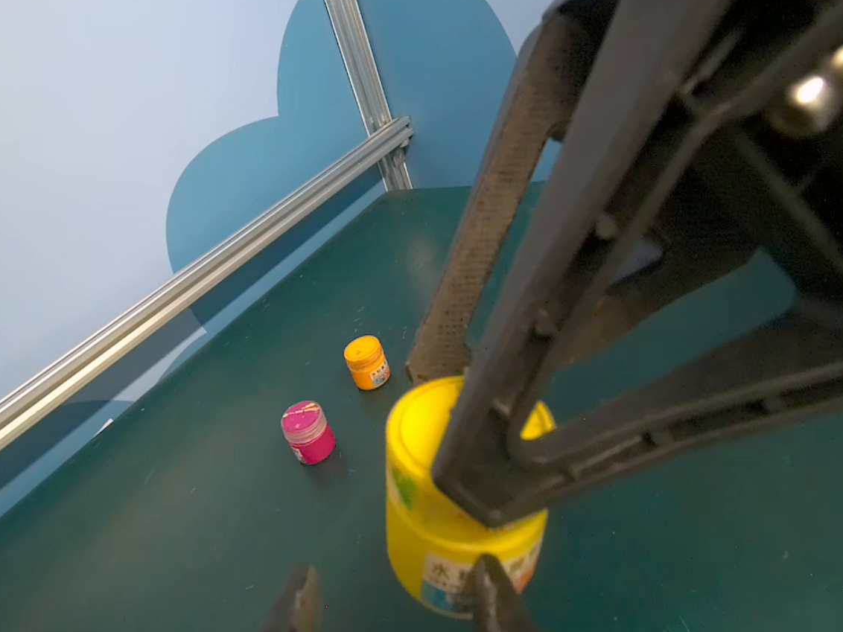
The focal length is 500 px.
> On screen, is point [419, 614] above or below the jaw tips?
below
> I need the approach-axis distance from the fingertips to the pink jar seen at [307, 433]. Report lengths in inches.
about 8.5in
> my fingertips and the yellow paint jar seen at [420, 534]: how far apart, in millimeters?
about 11mm
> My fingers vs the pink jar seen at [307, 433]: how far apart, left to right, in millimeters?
left: 61mm
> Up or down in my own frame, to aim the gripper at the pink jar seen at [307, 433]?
down
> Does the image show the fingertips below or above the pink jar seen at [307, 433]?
below
